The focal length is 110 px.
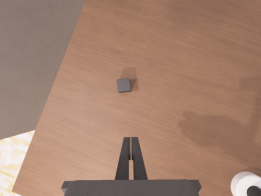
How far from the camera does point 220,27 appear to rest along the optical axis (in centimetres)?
34.5

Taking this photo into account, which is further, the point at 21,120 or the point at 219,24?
the point at 21,120

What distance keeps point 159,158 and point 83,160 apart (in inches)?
9.11

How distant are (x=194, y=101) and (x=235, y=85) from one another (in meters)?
0.13

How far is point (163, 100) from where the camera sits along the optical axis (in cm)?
34.2

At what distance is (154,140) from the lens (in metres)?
0.34

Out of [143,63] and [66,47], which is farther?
[66,47]

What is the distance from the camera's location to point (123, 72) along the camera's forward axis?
1.149 ft

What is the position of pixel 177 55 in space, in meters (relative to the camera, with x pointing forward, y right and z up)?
(0.346, 0.144, 0.130)

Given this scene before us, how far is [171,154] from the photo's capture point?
33.5cm

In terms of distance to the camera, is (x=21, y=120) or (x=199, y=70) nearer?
(x=199, y=70)

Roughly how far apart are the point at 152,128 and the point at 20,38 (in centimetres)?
65.8

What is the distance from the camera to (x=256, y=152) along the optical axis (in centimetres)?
32.7

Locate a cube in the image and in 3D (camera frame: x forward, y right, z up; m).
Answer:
[124,85], at (0.313, -0.018, 0.035)

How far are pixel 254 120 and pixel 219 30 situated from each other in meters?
0.29

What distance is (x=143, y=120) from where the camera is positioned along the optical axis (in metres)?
0.34

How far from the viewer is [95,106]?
34.9 centimetres

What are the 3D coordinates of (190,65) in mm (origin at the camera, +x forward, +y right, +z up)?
(343, 183, 99)
